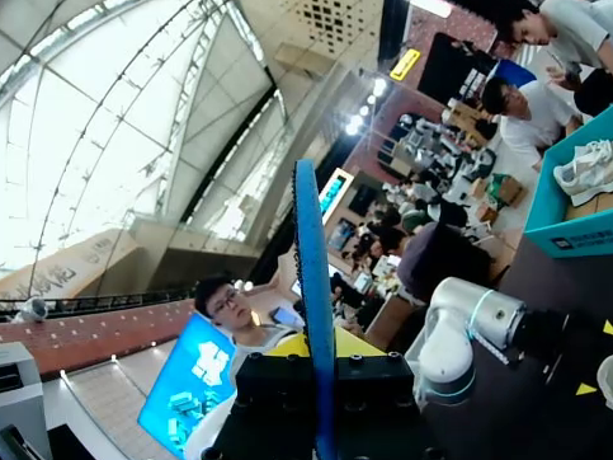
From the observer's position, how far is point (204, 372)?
125.8 cm

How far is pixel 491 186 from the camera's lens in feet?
7.963

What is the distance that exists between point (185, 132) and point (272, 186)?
9.261ft

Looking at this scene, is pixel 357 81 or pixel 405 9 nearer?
pixel 405 9

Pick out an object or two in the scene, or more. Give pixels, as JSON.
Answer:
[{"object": "insole", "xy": [311, 286]}]

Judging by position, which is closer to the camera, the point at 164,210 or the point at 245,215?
the point at 164,210

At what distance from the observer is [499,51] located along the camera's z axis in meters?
4.092

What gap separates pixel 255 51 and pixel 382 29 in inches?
120.61

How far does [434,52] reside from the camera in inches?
191.54

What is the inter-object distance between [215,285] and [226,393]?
0.673m

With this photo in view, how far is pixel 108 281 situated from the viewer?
388.8 centimetres

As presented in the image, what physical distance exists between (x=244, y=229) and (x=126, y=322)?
4.550 meters

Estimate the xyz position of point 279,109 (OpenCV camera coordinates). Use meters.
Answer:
(-0.734, -3.126, 6.482)

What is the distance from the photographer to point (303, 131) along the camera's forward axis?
651.4 centimetres

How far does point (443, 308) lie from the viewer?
440mm

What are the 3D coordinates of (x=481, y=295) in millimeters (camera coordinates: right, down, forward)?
(312, 119, 396)

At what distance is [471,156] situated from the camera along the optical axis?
3778 mm

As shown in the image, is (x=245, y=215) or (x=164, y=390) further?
(x=245, y=215)
